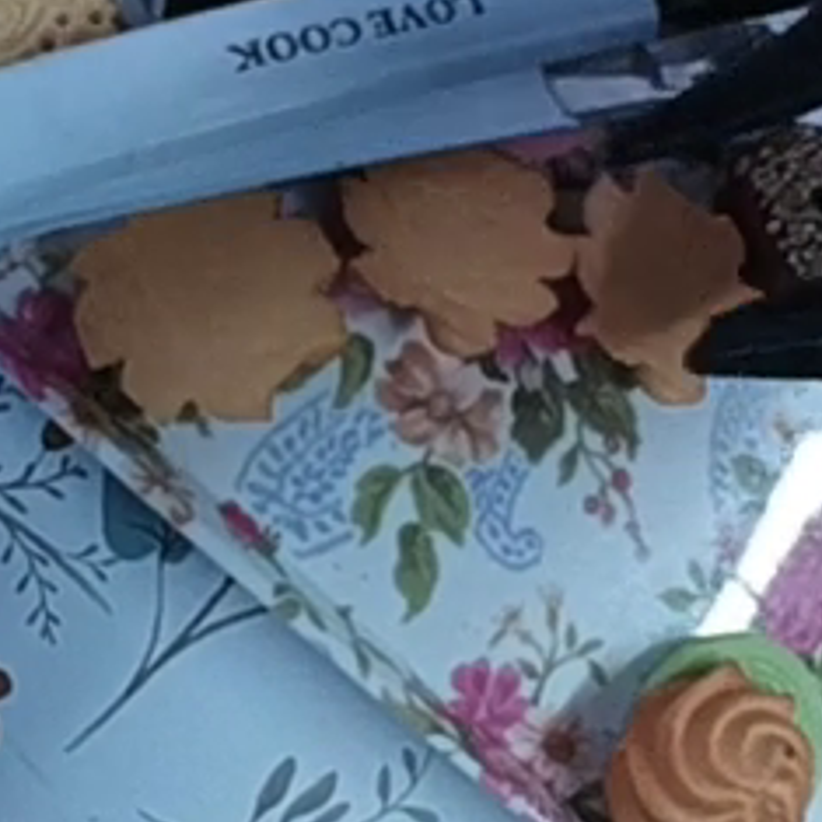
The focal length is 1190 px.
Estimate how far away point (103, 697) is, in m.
0.189
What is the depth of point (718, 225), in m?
0.218
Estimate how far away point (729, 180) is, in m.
0.233
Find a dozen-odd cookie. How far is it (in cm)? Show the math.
Pixel: (204, 302)
Opposite edges: (82, 342), (325, 293)
Size in pixels = √((325 - 82)² + (342 - 293)²) = 248 px
Real size ≈ 4.0 cm
Depth = focal length × real size / size in pixels = 1190 × 4.0 / 248 = 19.2 cm
